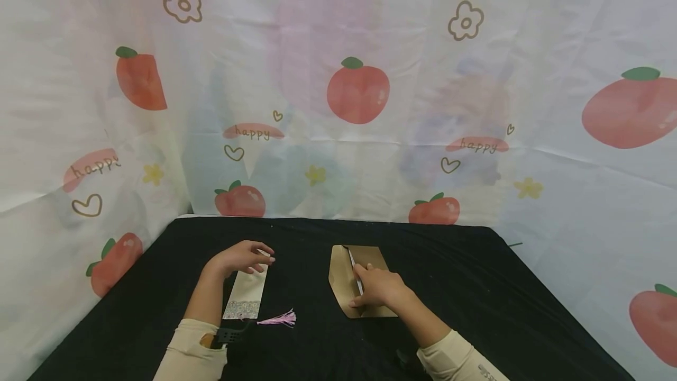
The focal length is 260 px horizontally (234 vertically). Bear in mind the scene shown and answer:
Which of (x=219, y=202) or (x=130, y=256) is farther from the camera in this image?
(x=219, y=202)

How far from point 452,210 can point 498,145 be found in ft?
0.809

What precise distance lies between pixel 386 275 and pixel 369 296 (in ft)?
0.183

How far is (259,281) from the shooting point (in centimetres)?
58.9

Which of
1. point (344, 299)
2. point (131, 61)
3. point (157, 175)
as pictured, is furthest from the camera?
point (157, 175)

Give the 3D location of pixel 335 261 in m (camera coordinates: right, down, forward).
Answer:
(0.024, 0.198, 0.644)

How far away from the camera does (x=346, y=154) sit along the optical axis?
707 mm

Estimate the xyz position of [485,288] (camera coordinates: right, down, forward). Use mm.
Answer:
(370, 252, 594)

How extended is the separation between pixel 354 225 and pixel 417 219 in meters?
0.205

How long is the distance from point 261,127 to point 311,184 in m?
0.221

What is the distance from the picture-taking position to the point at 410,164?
71.6 centimetres

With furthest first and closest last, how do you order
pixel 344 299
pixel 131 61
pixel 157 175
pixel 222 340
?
pixel 157 175
pixel 131 61
pixel 344 299
pixel 222 340

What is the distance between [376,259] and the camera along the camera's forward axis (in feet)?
2.170

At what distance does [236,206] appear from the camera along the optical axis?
804 millimetres

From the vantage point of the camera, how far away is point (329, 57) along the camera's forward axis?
0.585 metres

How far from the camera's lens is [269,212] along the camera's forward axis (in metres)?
0.815

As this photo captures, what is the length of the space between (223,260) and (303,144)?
386 mm

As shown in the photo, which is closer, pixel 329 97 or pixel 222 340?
pixel 222 340

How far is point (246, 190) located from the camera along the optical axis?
77.6cm

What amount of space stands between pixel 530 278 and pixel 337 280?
1.581 feet

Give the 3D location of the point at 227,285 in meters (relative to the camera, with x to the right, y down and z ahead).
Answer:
(-0.222, 0.236, 0.572)

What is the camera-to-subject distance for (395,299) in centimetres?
43.7
